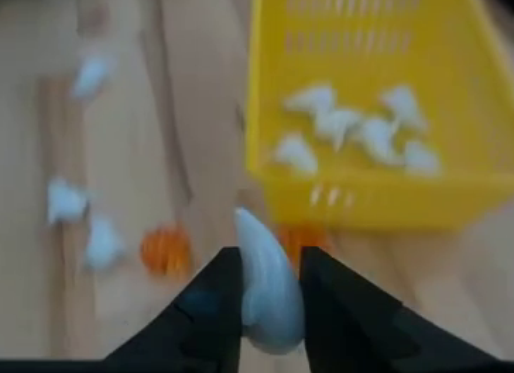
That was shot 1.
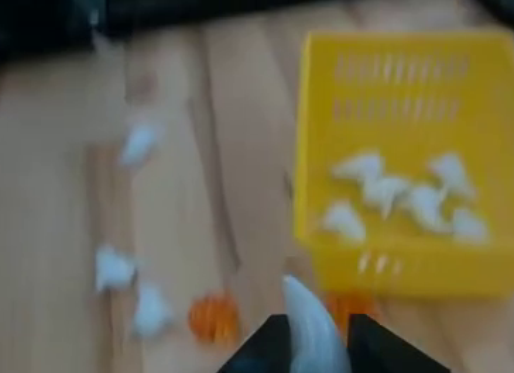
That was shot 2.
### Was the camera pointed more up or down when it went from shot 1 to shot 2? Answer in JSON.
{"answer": "up"}

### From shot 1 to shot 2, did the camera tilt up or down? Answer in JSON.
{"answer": "up"}

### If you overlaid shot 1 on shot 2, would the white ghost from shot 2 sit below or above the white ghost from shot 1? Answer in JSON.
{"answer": "below"}

